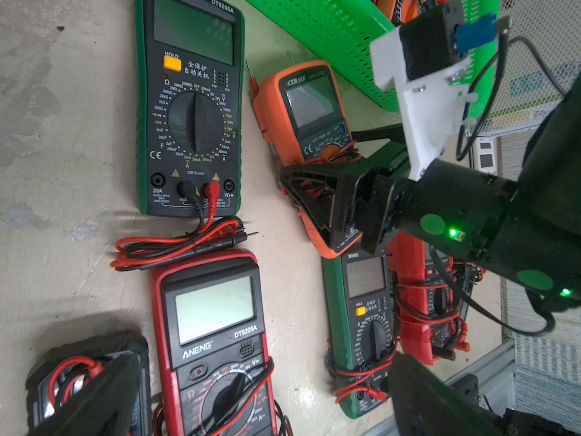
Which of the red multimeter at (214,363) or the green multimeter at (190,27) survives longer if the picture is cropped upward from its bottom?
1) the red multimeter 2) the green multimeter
2) the green multimeter
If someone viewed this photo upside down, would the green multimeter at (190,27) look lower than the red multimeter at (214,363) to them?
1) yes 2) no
1) yes
